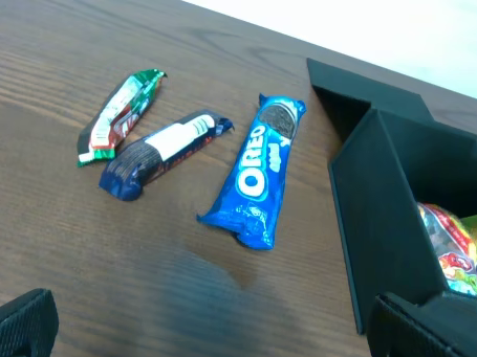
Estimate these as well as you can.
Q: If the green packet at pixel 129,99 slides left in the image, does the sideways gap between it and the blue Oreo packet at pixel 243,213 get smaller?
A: No
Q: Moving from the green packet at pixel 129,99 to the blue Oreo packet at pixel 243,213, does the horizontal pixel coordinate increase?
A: Yes
